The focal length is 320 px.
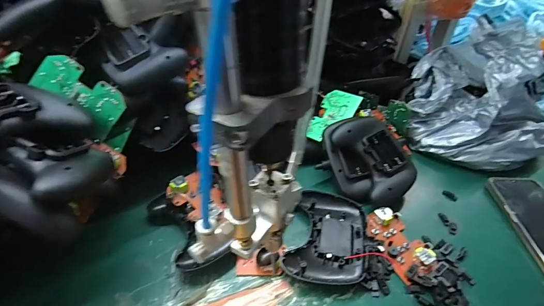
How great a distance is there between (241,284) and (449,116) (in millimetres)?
404

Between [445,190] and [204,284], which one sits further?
[445,190]

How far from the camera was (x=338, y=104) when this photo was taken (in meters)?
0.494

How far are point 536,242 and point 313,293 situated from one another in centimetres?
28.1

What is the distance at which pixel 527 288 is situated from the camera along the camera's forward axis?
357 mm

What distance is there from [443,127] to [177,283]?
44.0 centimetres

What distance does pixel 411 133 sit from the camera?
514 mm

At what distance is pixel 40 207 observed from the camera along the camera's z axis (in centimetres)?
24.0

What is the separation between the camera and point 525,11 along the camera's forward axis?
896 mm

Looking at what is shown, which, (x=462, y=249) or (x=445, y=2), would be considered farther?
(x=445, y=2)

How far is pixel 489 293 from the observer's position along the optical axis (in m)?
0.346

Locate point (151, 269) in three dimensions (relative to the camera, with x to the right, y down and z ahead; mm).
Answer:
(-131, 127, 344)

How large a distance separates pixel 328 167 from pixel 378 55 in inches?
8.61

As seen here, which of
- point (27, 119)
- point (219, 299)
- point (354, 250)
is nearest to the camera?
point (27, 119)

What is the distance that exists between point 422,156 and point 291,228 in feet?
0.843

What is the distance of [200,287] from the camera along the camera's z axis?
1.079ft

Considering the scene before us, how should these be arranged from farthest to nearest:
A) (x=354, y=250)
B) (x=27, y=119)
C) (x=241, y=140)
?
(x=354, y=250) → (x=27, y=119) → (x=241, y=140)

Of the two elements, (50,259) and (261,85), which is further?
(50,259)

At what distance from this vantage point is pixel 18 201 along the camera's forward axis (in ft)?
0.760

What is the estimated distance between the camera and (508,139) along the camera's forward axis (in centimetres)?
47.1

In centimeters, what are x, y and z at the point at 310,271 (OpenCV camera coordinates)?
(4.2, 13.0, 34.6)

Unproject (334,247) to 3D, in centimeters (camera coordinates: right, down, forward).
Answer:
(7.2, 10.7, 36.1)

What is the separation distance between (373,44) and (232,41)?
1.549ft
